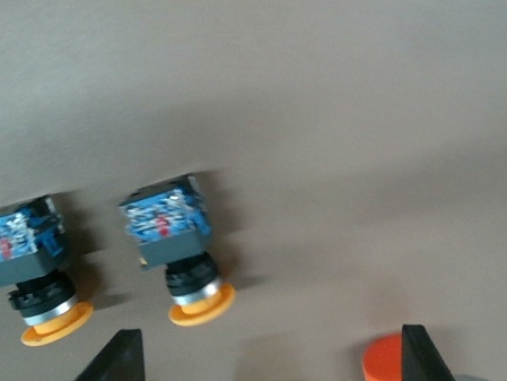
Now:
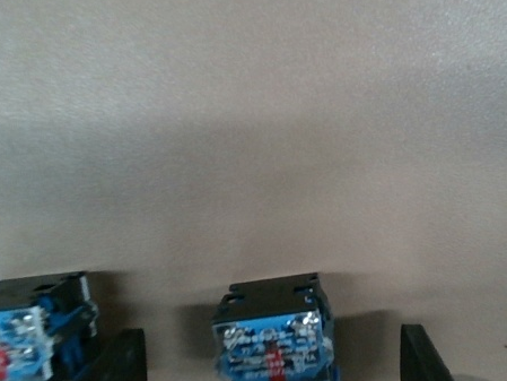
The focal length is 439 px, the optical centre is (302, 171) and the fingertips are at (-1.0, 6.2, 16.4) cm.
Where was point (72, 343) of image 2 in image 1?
[48, 235]
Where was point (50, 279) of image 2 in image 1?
[26, 201]
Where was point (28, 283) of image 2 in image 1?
[14, 205]
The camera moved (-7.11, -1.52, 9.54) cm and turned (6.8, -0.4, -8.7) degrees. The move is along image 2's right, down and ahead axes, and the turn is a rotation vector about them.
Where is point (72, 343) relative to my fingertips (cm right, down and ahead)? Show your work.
Same point in image 1: (48, 235)
Lens distortion: small
Corrected for the turn = (48, 235) rotated by (-6.8, 0.4, 8.7) degrees = (36, 249)
Shift in y = 249 - 343 = -94 px
Pixels from centre = 249 - 171 = 78 px
Depth = (focal length * move down - pixels from centre * move ahead) / shift = (439 * (-1.52) - 78 * 9.54) / (-94) = (-667.28 - 744.12) / (-94) = -1411.4 / (-94) = 15.0 cm
Right of the camera = (x - centre x) * depth / focal length = (72 - 302) * 15.0 / 439 = -7.9 cm
Down from the camera = (y - centre y) * depth / focal length = (343 - 171) * 15.0 / 439 = 5.9 cm
From the fingertips = (right, down, depth) - fingertips = (-7.9, 5.9, 15.0) - (-1.0, 6.2, 16.4) = (-6.9, -0.3, -1.4) cm
Would the fingertips close on that exact spot? no
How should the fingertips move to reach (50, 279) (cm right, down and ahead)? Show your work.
Same point in image 1: (26, 201)
Lens distortion: small
Corrected for the turn = (26, 201) rotated by (-6.8, 0.4, 8.7) degrees = (22, 211)
Shift in y = 211 - 279 = -68 px
Pixels from centre = 211 - 171 = 40 px
Depth = (focal length * move down - pixels from centre * move ahead) / shift = (439 * (-1.52) - 40 * 9.54) / (-68) = (-667.28 - 381.6) / (-68) = -1048.88 / (-68) = 15.4 cm
Right of the camera: about -9.0 cm
Down from the camera: about 3.8 cm
From the fingertips = (right, down, depth) - fingertips = (-9.0, 3.8, 15.4) - (-1.0, 6.2, 16.4) = (-8.0, -2.4, -1.0) cm
Would the fingertips close on that exact spot? no
